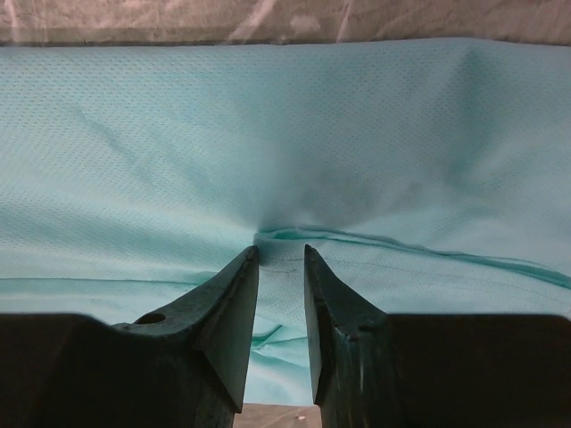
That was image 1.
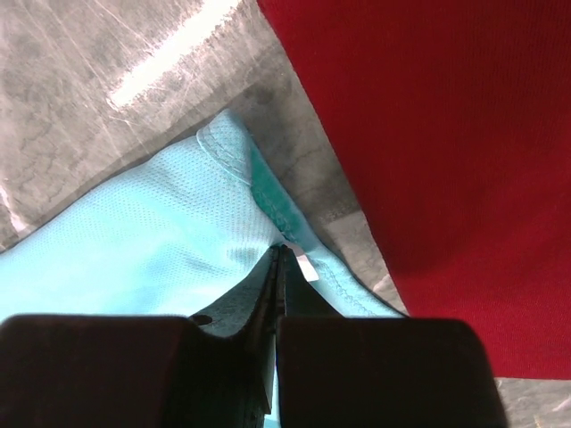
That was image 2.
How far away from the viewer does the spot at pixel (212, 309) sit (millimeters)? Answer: Roughly 83 millimetres from the viewpoint.
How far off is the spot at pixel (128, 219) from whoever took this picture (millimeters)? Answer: It's roughly 151 millimetres from the lens.
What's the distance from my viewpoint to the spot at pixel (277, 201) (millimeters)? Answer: Close to 140 millimetres.
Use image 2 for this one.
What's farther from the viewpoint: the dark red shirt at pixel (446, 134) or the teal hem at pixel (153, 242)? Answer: I think the teal hem.
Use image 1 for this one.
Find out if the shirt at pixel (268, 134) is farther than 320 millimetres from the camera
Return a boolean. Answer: False
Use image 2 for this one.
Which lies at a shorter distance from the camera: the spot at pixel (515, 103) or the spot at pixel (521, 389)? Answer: Closer: the spot at pixel (515, 103)
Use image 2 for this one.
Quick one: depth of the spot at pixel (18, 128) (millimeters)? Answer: I'd say 136 millimetres.
